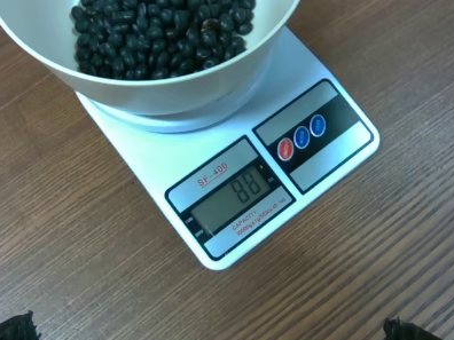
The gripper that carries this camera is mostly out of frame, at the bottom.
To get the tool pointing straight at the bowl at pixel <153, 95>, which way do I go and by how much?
Left by 1.2 inches, up by 1.7 inches.

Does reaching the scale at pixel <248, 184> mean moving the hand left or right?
Right.

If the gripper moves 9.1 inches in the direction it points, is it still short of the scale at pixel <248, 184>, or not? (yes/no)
No.

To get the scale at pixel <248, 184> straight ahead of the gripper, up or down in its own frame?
Down.

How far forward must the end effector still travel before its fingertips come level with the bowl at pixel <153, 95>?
4.4 inches.

